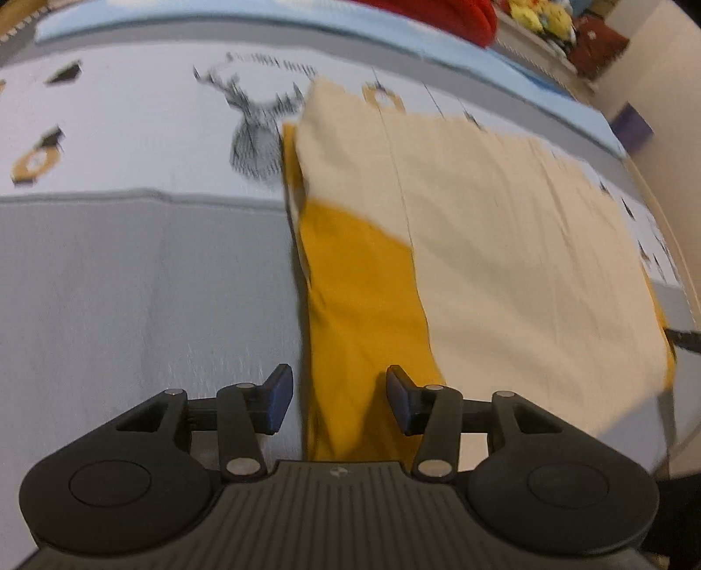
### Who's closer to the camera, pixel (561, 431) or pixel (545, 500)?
Pixel (545, 500).

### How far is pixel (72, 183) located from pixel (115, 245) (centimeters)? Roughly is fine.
9 centimetres.

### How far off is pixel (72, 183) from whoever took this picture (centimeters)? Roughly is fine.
20 centimetres.

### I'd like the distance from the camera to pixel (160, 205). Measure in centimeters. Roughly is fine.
21 centimetres.

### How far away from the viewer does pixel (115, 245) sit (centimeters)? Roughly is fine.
19 centimetres.

